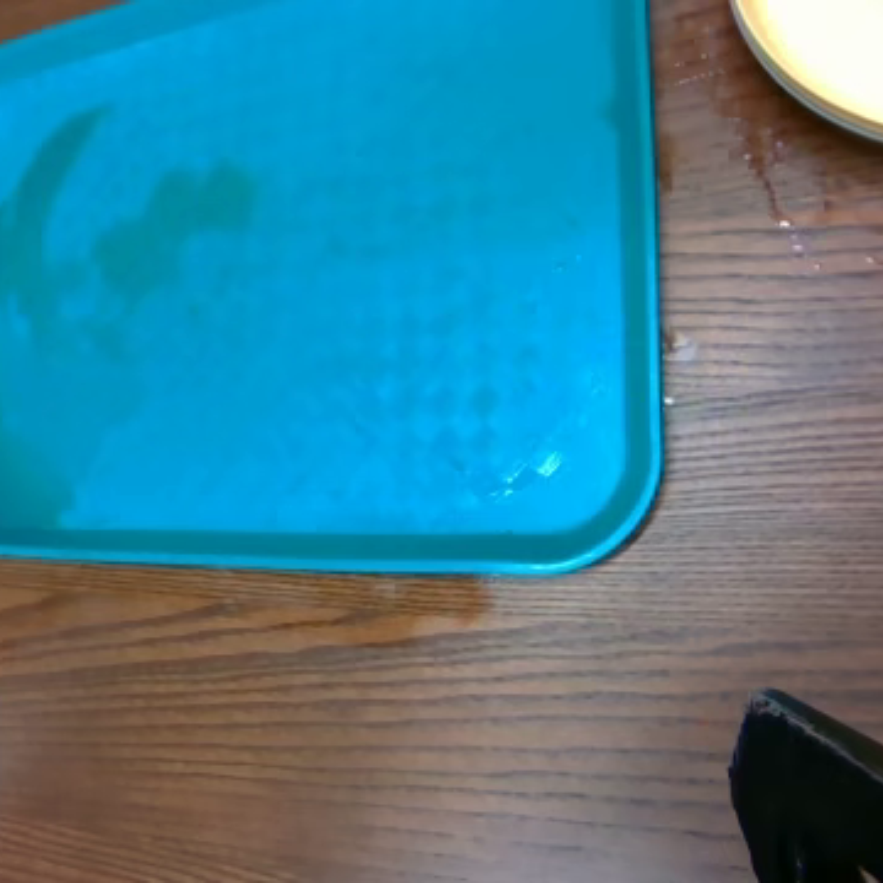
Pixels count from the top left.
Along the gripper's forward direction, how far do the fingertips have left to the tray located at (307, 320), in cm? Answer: 30.0 cm
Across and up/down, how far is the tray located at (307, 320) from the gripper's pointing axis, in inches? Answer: left 0.9 in, down 1.4 in
